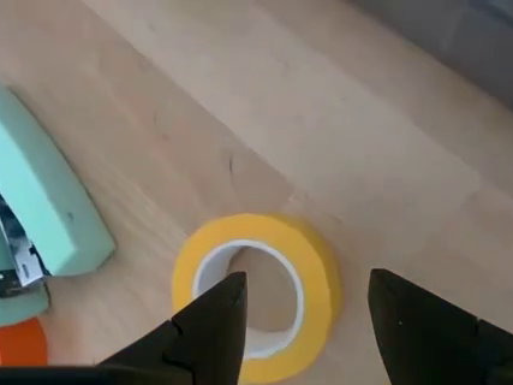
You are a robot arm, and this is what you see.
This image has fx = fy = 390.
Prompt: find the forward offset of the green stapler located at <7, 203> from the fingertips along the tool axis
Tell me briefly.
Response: About 67 millimeters, forward only.

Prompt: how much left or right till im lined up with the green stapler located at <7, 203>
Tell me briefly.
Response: Best guess: 127 millimeters to the left.

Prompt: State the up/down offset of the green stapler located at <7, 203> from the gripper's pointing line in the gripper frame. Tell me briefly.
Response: A correction of 2 millimeters up.

